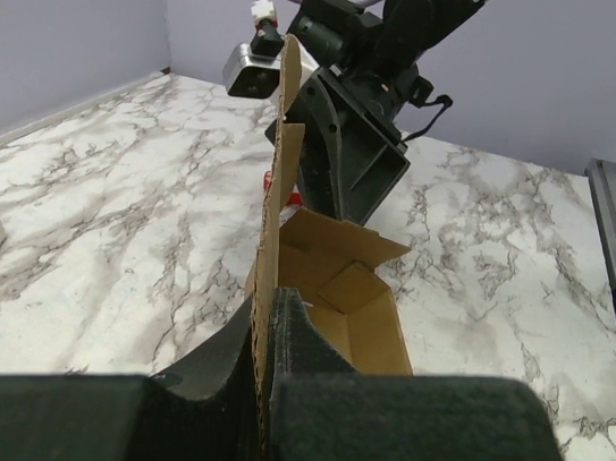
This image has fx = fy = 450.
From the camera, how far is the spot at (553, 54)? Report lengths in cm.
61.9 centimeters, roughly.
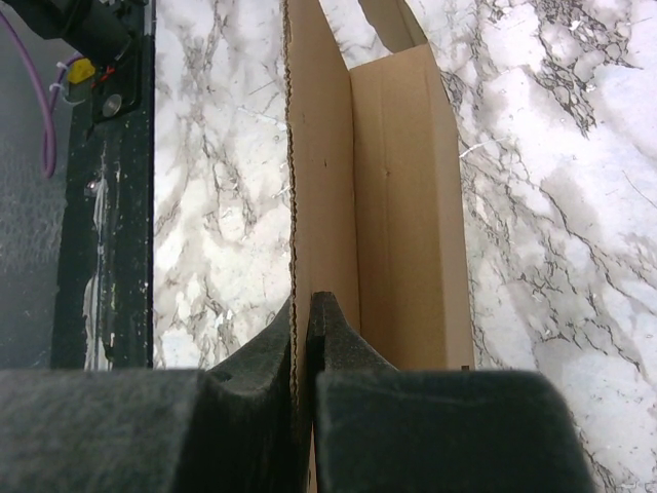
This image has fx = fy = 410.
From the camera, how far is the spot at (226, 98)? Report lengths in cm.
41.3 centimeters, roughly.
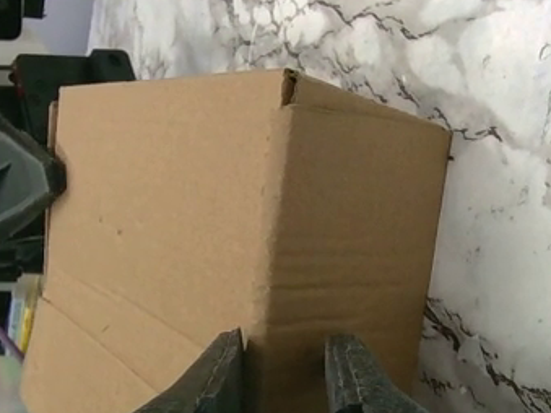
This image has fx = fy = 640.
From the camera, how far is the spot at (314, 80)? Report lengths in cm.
14.1 centimeters, roughly.
